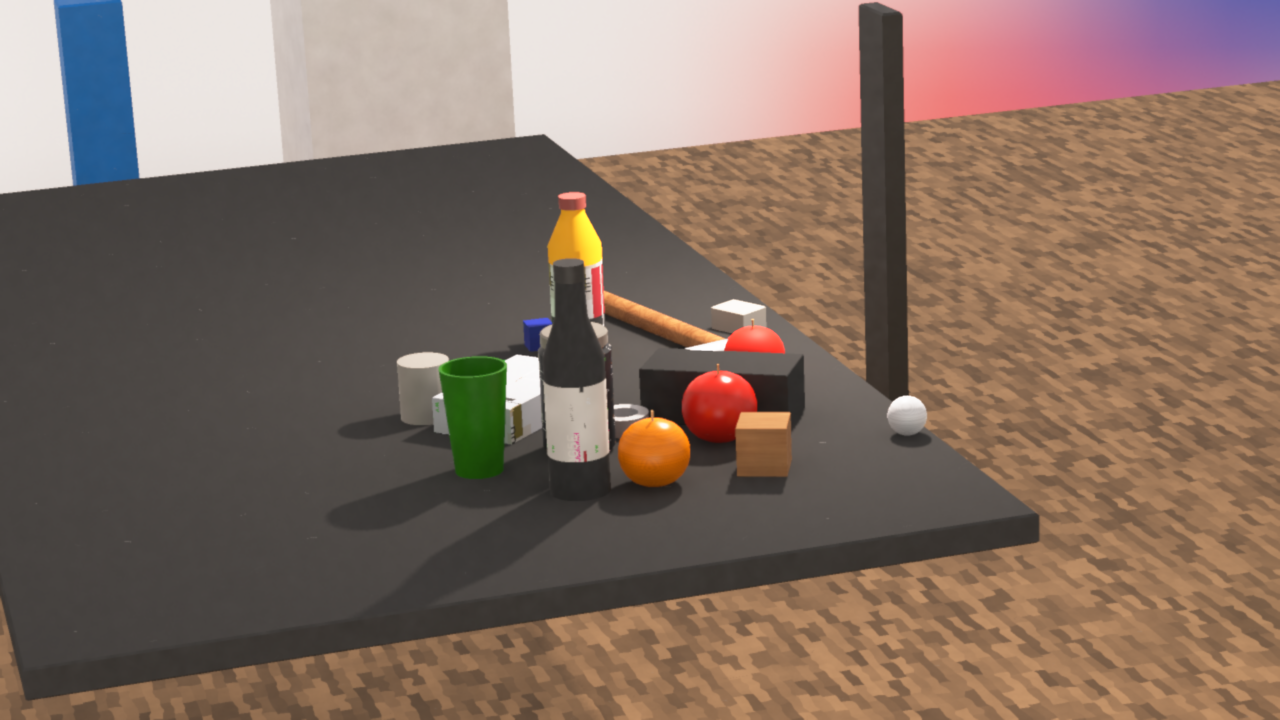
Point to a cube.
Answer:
[763,444]

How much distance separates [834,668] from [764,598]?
0.309 m

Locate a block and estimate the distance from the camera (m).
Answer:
(737, 316), 3.244 m

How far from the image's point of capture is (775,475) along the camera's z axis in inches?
109.92

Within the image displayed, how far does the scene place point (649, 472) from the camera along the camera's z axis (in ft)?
9.017

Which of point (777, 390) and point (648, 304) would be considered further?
point (648, 304)

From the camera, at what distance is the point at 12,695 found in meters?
4.402

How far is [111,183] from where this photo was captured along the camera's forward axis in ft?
13.458

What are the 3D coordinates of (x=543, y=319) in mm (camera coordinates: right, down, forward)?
(-110, -46, 3245)

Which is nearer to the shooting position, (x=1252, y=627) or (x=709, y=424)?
(x=709, y=424)

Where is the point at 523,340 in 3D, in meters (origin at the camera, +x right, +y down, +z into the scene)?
(-0.134, -0.022, 3.269)

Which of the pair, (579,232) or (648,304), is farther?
(648,304)

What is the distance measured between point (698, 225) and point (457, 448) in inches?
163.86

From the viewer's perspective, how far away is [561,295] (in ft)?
8.880

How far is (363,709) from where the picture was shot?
4294mm

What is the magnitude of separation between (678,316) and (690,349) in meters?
0.331

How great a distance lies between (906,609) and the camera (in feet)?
15.009

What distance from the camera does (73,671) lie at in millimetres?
2429

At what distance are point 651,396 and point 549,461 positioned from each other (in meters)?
0.228
